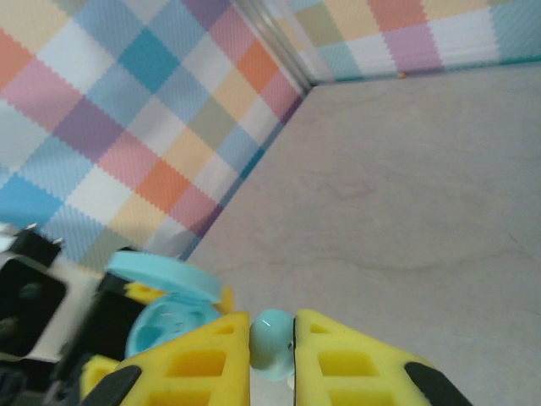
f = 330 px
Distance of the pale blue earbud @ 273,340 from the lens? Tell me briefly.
The camera is 8.6 centimeters from the pale blue earbud @ 273,340.
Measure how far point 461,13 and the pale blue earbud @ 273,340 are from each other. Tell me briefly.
About 57.7 centimeters.
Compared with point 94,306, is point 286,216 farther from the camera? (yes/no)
Yes.
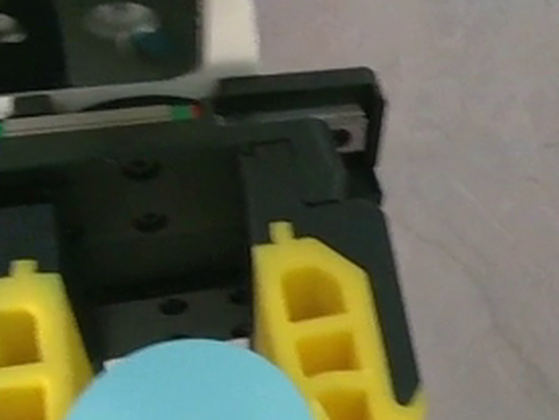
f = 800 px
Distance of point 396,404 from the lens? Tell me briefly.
The camera is 13.6 centimeters from point 396,404.
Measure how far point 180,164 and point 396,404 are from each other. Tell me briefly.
About 6.2 centimeters.
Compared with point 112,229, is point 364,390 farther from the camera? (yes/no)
No.
